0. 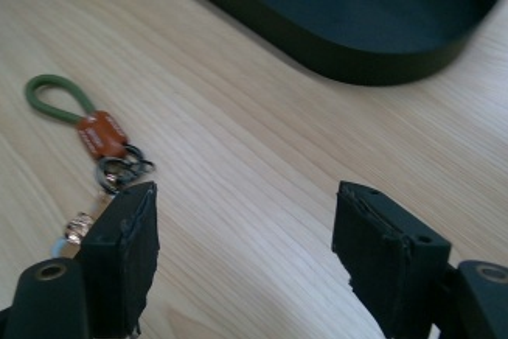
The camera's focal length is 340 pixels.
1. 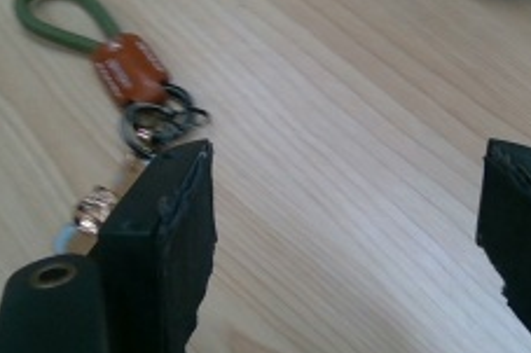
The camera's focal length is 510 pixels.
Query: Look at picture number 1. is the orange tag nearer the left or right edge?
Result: left
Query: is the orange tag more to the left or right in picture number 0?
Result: left
